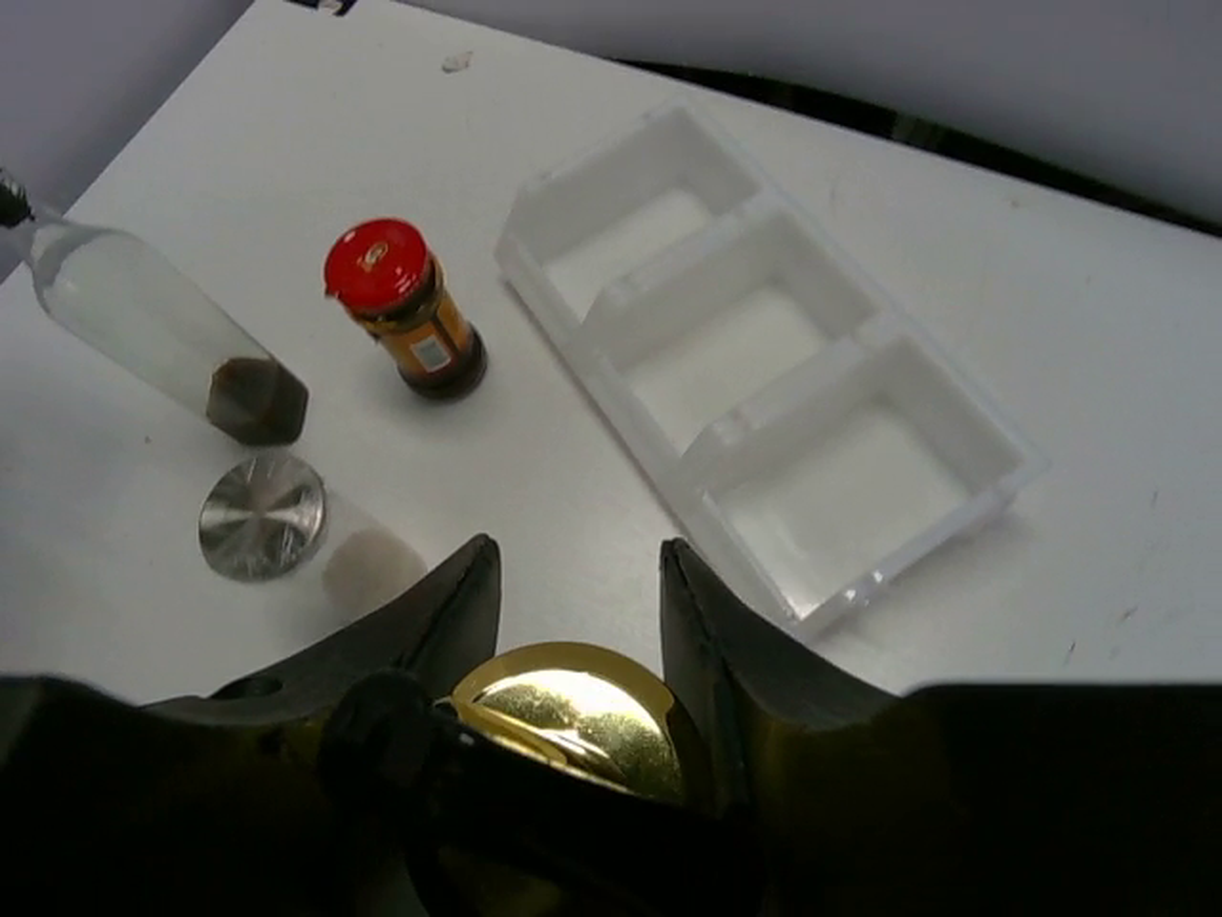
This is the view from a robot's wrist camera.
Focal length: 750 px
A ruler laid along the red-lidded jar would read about 143 mm.
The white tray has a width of 187 mm.
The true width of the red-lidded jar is 58 mm.
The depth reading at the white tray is 505 mm.
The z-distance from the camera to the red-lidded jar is 449 mm.
